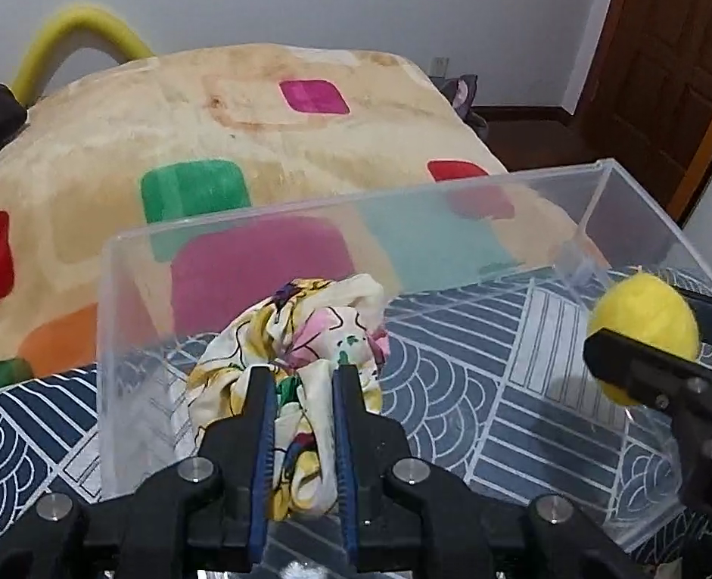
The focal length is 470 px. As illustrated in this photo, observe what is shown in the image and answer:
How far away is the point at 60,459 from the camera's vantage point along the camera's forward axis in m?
0.159

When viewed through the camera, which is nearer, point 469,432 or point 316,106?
point 469,432

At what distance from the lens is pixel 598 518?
0.172m

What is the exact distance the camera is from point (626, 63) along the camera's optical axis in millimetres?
1629

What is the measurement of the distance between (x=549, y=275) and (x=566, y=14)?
6.652 ft

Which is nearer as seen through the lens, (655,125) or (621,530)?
(621,530)

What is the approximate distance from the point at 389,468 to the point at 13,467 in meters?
0.174

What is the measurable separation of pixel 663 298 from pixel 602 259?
0.107 m

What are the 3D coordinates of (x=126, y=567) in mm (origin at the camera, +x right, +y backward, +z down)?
(-31, -51, 40)

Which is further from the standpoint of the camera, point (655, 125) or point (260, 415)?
point (655, 125)

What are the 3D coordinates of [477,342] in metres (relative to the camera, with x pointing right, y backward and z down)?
(0.061, -0.229, 0.027)

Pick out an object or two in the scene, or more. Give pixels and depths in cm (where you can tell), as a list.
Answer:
- clear plastic box [604,185]
- ball [646,325]: 14.0 cm
- crumpled floral cloth scrunchie [302,336]: 13.2 cm

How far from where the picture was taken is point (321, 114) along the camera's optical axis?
58.8 cm

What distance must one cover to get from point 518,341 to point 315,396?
0.147 m

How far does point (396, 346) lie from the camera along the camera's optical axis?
22.5cm

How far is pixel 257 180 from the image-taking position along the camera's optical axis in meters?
0.433

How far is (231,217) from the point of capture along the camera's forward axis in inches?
6.66

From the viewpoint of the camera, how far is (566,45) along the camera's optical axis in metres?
1.803
